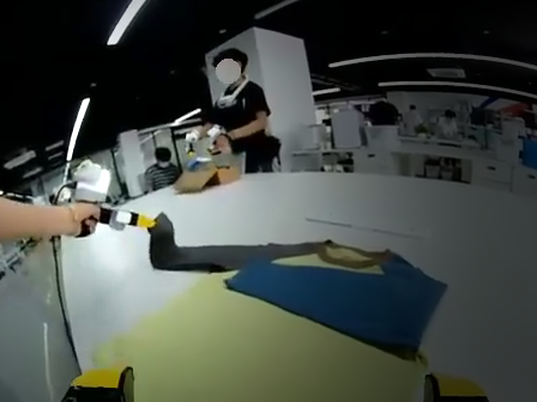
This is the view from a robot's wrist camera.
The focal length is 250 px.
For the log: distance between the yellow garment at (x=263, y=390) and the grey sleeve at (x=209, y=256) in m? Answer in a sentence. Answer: The vector from the yellow garment at (x=263, y=390) to the grey sleeve at (x=209, y=256) has a length of 0.326 m.
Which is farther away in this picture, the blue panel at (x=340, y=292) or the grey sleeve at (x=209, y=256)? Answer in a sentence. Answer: For the blue panel at (x=340, y=292) versus the grey sleeve at (x=209, y=256), the deeper object is the grey sleeve.
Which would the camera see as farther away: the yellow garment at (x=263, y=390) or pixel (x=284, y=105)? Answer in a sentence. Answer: Given the yellow garment at (x=263, y=390) and pixel (x=284, y=105), the farther one from the lens is pixel (x=284, y=105).
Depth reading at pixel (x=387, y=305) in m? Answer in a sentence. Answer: The estimated depth of pixel (x=387, y=305) from the camera is 0.270 m.
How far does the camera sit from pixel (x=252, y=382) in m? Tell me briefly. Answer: Pixel (x=252, y=382) is at a depth of 0.201 m.
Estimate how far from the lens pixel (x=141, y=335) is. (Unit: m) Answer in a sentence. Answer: The estimated depth of pixel (x=141, y=335) from the camera is 0.289 m.
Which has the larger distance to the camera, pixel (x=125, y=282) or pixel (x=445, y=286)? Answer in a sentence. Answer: Of the pair pixel (x=125, y=282) and pixel (x=445, y=286), the one farther out is pixel (x=125, y=282).
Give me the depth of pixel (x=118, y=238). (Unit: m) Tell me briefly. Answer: The range from the camera to pixel (x=118, y=238) is 0.807 m.
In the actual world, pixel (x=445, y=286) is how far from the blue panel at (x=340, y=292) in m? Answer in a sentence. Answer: The distance of pixel (x=445, y=286) from the blue panel at (x=340, y=292) is about 0.156 m.
